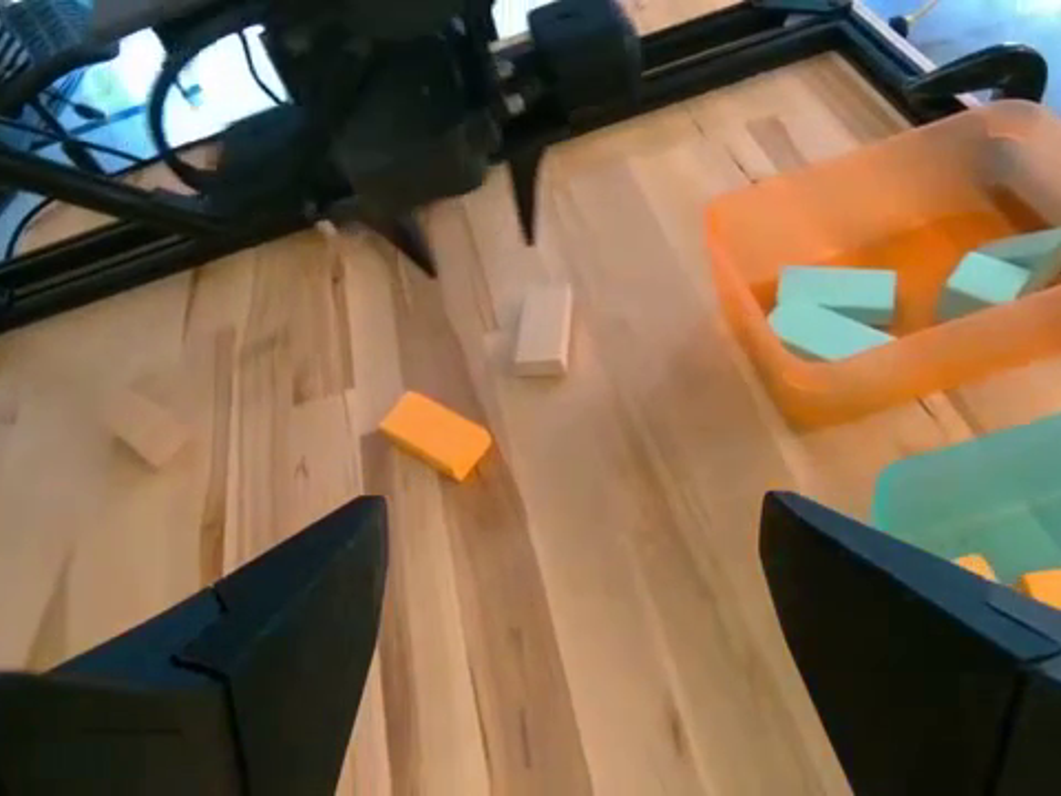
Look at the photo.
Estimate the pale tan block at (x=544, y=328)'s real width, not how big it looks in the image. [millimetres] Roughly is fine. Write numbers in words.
Thirty-four millimetres.

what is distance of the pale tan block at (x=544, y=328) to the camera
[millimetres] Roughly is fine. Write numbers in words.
Four hundred forty-six millimetres.

